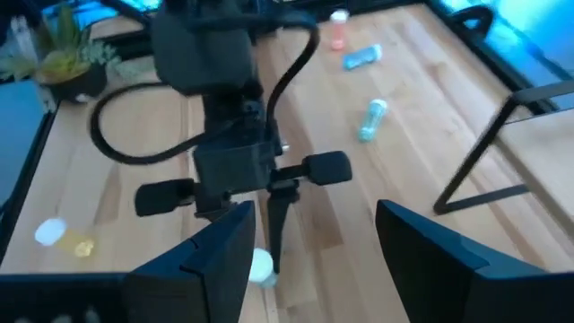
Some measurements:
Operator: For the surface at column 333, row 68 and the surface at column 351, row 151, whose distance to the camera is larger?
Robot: The surface at column 333, row 68.
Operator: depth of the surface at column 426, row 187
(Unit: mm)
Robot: About 362 mm.
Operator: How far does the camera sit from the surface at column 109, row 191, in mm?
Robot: About 390 mm.
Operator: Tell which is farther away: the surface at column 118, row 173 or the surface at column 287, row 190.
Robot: The surface at column 118, row 173.
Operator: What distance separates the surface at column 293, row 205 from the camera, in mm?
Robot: About 360 mm.
